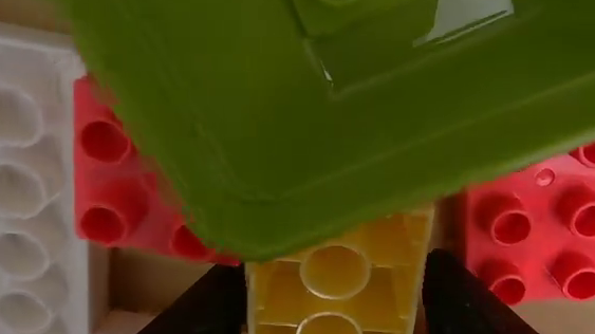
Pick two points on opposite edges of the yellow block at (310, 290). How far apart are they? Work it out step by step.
Physical size ≈ 3.0 cm
Opposite edges: (248, 290), (419, 290)
Size in the image = 419 - 248 = 171 px
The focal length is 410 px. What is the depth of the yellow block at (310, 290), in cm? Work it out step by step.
Depth = focal length * physical size / size in the image = 410 * 3.0 / 171 = 7.2 cm
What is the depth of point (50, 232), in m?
0.09
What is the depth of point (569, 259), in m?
0.09
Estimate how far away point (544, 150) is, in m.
0.05
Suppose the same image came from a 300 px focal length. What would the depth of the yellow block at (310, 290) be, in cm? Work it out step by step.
Depth = focal length * physical size / size in the image = 300 * 3.0 / 171 = 5.3 cm
